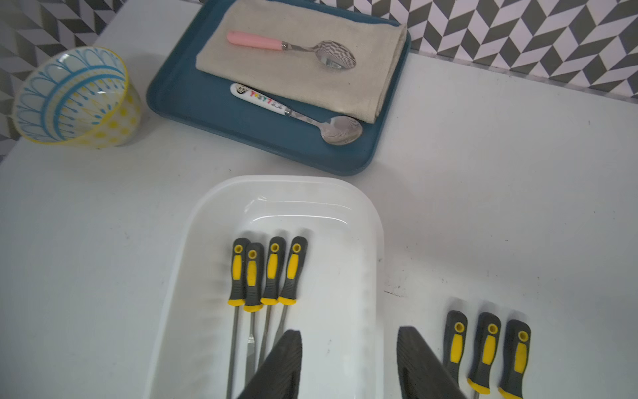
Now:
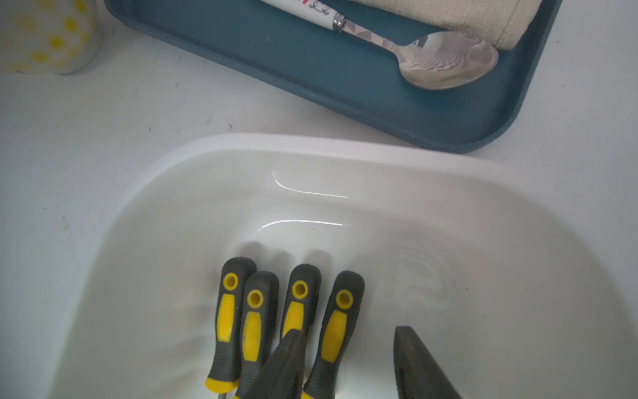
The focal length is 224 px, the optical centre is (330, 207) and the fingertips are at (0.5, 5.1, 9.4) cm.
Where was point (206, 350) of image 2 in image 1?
[222, 287]
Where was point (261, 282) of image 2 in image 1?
[255, 246]
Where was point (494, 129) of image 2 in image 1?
[364, 162]
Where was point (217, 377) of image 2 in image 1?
[234, 298]
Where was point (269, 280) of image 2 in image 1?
[258, 245]
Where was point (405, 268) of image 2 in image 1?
[327, 231]
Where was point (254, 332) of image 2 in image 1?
[253, 270]
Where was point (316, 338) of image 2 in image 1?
[284, 270]
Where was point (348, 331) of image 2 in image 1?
[300, 263]
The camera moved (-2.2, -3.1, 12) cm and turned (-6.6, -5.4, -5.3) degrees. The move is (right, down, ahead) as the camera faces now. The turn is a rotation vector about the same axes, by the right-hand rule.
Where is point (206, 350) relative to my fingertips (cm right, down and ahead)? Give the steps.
In image 1: (222, 287)
Lens distortion: small
Corrected for the turn = (222, 287) rotated by (6.6, 5.4, 5.3) degrees = (245, 248)
Shift in y = 248 - 350 = -102 px
Pixels from centre = 248 - 207 = 41 px
Depth = (focal length * move down - pixels from centre * move ahead) / shift = (224 * (-3.1) - 41 * 12) / (-102) = (-694.4 - 492) / (-102) = -1186.4 / (-102) = 11.6 cm
Right of the camera ~ -6.5 cm
Down from the camera ~ 6.9 cm
From the fingertips = (right, down, depth) - fingertips = (-6.5, 6.9, 11.6) - (0.5, 5.1, 9.4) = (-7.0, 1.8, 2.2) cm
Between the fingers? no
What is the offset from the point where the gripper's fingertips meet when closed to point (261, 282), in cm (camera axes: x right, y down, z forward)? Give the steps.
In image 1: (255, 246)
Lens distortion: small
Corrected for the turn = (255, 246) rotated by (6.6, 5.4, 5.3) degrees = (277, 213)
Shift in y = 213 - 282 = -69 px
Pixels from centre = 213 - 207 = 6 px
Depth = (focal length * move down - pixels from centre * move ahead) / shift = (224 * (-3.1) - 6 * 12) / (-69) = (-694.4 - 72) / (-69) = -766.4 / (-69) = 11.1 cm
Right of the camera ~ -3.5 cm
Down from the camera ~ 3.5 cm
From the fingertips = (right, down, depth) - fingertips = (-3.5, 3.5, 11.1) - (0.5, 5.1, 9.4) = (-4.0, -1.6, 1.7) cm
Between the fingers? no
